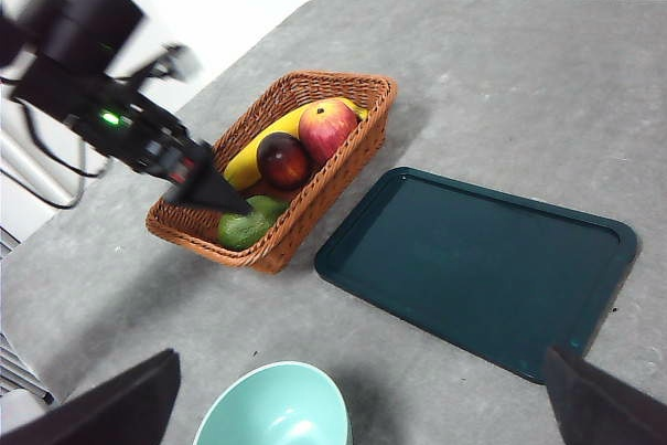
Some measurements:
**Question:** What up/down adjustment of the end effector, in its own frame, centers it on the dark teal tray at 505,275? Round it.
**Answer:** down: 11 cm

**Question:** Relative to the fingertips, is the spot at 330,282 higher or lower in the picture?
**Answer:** higher

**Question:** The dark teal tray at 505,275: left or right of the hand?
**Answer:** right

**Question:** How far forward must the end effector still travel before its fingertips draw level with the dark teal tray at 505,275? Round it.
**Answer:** 29 cm

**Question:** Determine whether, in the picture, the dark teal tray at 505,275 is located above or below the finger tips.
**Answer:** above

